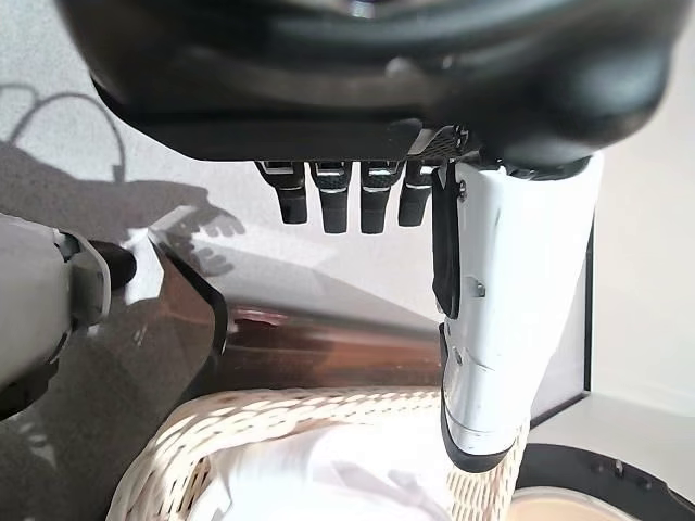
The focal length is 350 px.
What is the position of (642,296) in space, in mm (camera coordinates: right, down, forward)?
(1046, 155, 1299)

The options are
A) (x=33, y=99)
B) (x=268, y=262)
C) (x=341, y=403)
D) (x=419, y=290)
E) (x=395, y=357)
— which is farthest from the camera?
(x=419, y=290)

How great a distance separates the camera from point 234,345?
198 millimetres

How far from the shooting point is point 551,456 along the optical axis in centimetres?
49.4

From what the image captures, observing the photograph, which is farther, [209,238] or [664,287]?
[664,287]

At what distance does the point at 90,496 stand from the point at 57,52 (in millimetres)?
546

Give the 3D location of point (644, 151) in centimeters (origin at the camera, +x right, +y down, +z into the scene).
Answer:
(100.7, -36.8, 124.1)

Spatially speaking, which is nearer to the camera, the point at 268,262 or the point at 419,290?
the point at 268,262

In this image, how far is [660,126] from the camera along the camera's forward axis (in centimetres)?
119.9

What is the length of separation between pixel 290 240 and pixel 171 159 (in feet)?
0.72

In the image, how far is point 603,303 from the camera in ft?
4.56

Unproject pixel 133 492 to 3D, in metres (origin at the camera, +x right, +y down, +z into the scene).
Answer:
(-0.098, 0.102, 0.150)

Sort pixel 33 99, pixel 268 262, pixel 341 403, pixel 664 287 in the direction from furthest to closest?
pixel 664 287 > pixel 268 262 > pixel 33 99 > pixel 341 403

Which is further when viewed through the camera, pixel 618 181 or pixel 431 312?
pixel 618 181

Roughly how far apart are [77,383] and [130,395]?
63mm

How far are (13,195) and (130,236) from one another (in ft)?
0.40

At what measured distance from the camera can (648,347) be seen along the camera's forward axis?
1303mm

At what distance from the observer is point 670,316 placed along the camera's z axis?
4.096ft

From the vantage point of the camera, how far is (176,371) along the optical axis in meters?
0.50

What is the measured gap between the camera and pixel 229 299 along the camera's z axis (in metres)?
0.21

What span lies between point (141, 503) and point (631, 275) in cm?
161.2

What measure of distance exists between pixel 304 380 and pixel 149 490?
101mm

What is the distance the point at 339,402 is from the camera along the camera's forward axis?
18.0cm
